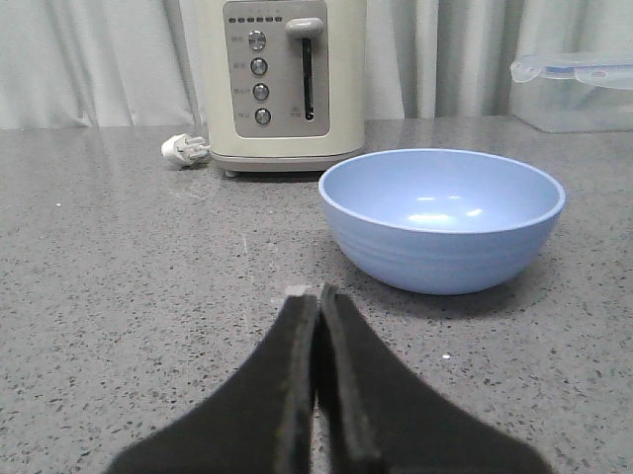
Q: depth from camera for the white plug @ [183, 150]
A) 190.0 cm B) 96.1 cm C) 48.6 cm
A: C
Q: Tell me if the cream toaster @ [282, 83] is nearer to the camera than 16 cm.
A) Yes B) No
A: B
Q: Please identify which of point [137, 268] and point [212, 324] is nearest the camera.
A) point [212, 324] B) point [137, 268]
A: A
Q: From where this photo was taken, how far away is point [604, 135]?
A) 30.5 cm B) 56.4 cm C) 8.9 cm D) 16.5 cm
A: B
Q: What's the depth to point [219, 141]?
A) 44.0 cm B) 22.5 cm
A: A
